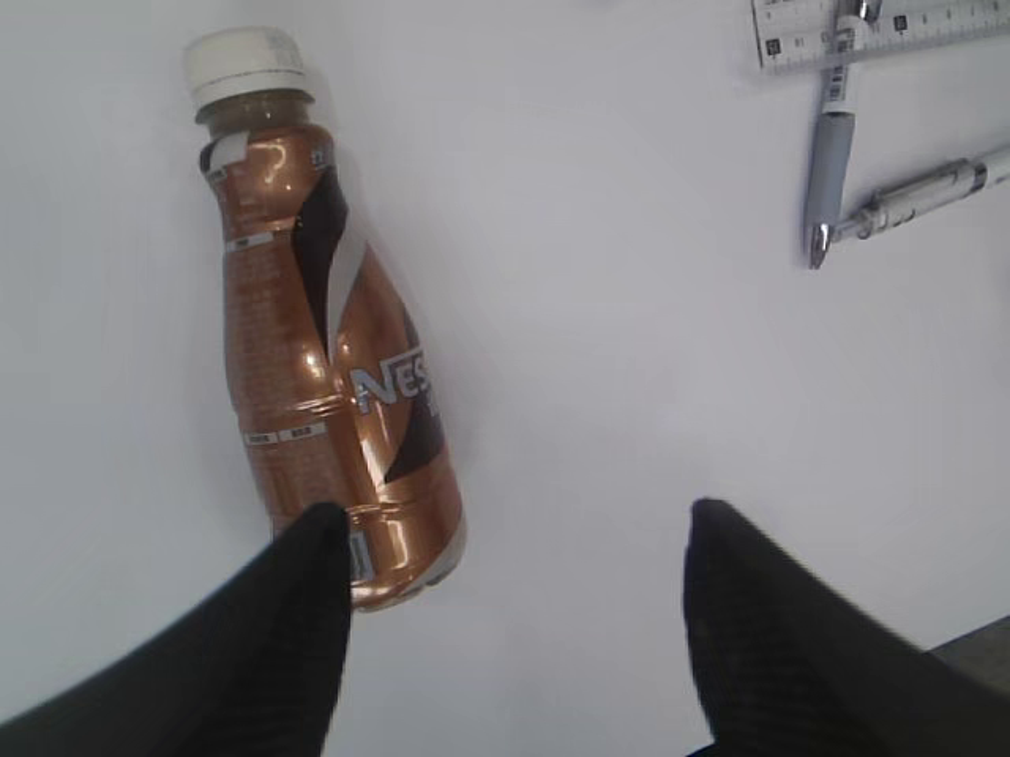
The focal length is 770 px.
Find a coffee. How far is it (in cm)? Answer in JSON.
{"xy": [324, 338], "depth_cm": 20.9}
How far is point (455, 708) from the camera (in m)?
0.291
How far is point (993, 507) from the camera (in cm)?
32.5
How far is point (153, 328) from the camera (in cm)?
25.0
